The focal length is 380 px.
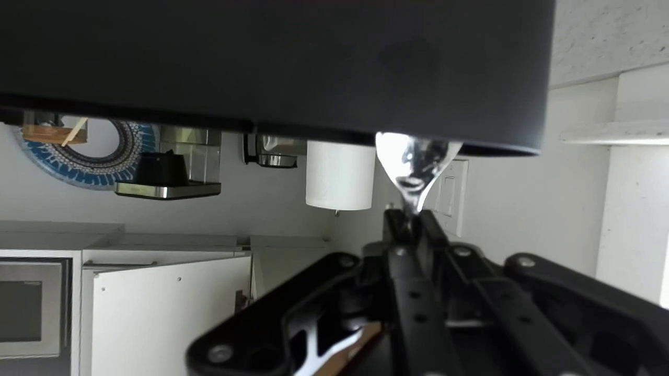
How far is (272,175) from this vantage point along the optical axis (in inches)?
57.44

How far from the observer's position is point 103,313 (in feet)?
2.85

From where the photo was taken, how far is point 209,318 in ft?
3.37

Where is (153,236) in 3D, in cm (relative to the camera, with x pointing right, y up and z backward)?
(-65.7, -16.8, -136.8)

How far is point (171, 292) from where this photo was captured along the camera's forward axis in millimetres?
957

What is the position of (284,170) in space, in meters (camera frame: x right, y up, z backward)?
(-0.202, 0.072, -1.465)

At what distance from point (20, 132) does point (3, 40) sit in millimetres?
1562

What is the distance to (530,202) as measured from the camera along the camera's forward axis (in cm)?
46.4

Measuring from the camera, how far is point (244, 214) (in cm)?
146.0

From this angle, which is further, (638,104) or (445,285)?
(638,104)

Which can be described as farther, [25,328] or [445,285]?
[25,328]

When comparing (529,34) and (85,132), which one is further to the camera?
(85,132)

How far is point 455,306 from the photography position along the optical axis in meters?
0.11

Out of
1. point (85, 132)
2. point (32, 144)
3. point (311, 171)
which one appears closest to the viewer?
point (311, 171)

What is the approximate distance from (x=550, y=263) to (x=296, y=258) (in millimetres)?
1165

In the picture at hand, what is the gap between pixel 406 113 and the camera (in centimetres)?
10.5

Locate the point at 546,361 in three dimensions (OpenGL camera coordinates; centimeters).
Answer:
(3.9, -3.2, -7.2)

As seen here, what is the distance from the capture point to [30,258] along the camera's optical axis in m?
1.01

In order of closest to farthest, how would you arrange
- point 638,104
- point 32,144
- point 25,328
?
point 638,104, point 25,328, point 32,144

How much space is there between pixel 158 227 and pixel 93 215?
219 millimetres

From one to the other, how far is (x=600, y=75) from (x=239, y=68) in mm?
384

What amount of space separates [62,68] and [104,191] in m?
1.49

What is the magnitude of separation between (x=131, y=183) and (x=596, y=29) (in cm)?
101.1
